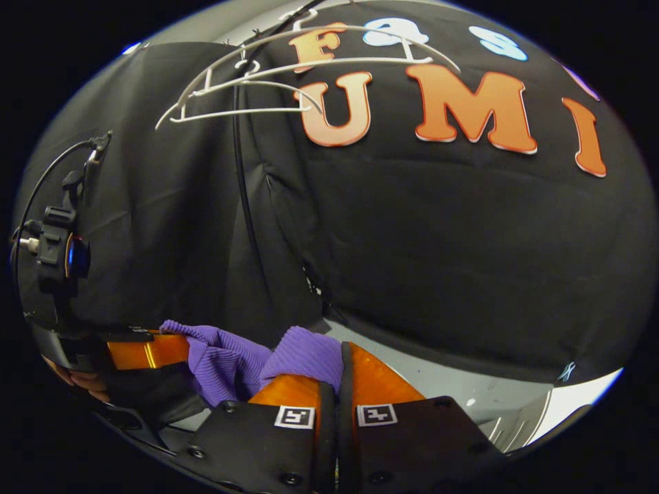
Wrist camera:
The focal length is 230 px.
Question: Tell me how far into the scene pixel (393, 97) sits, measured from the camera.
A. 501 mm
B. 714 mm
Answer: A

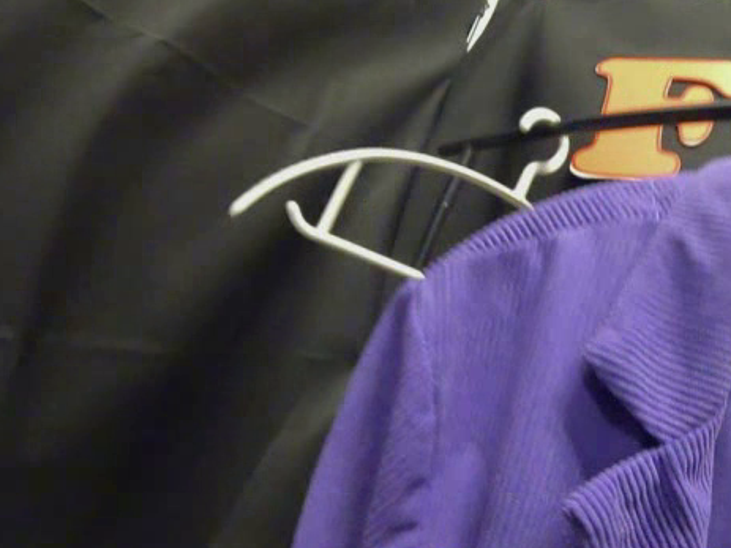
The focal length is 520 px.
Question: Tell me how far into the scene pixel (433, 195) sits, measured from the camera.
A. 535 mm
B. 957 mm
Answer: B

